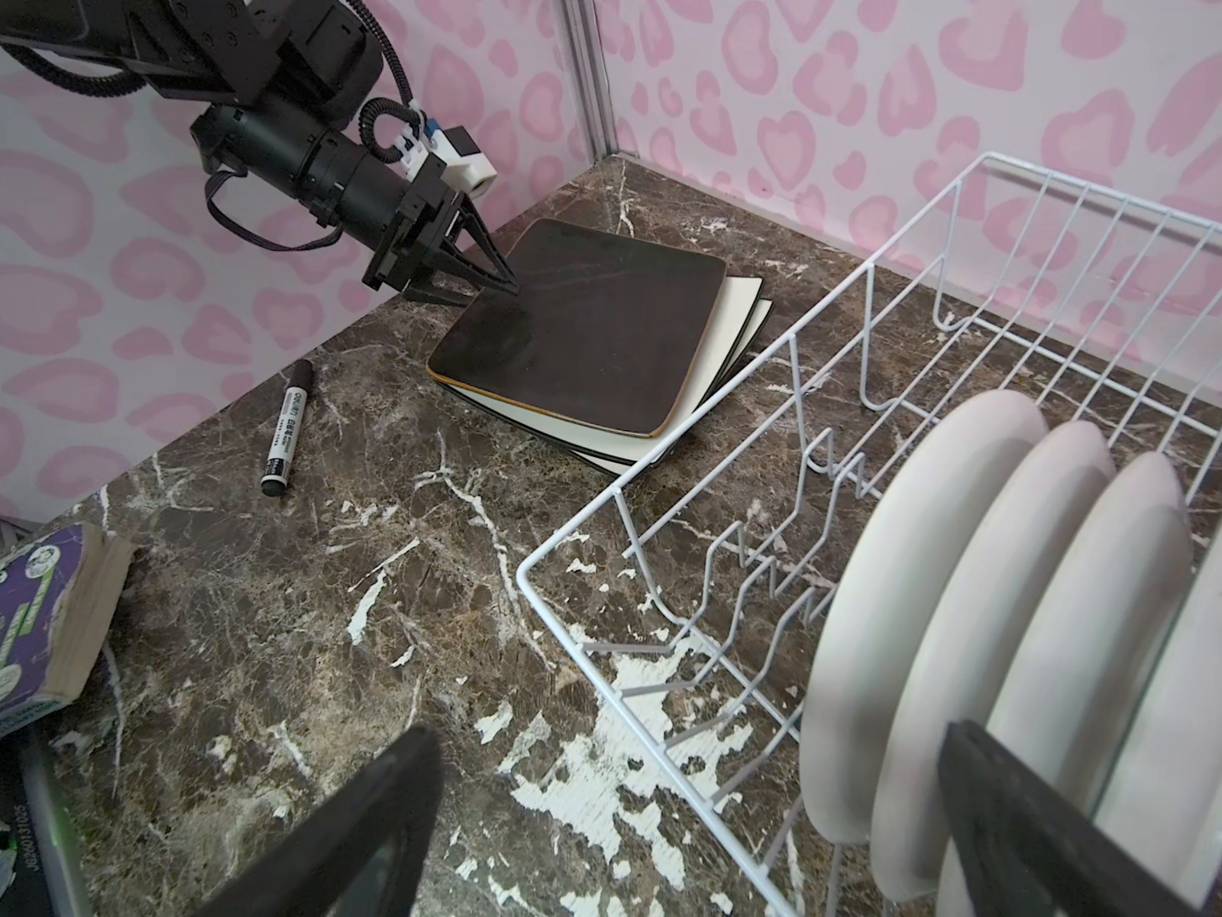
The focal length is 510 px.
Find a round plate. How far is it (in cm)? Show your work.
Location: (938, 498)
Edge pixels: (808, 812), (993, 390)
Apparent size = √((993 - 808)² + (812 - 390)²) = 461 px
Actual size ≈ 15.9 cm
Distance from the camera = focal length × actual size / apparent size = 510 × 15.9 / 461 = 17.6 cm
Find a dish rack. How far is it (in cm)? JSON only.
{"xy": [841, 396], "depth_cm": 42.8}
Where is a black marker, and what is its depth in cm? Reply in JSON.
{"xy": [302, 374], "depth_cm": 48.8}
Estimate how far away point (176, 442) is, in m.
0.464
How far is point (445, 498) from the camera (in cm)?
40.7
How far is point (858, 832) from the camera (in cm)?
18.1
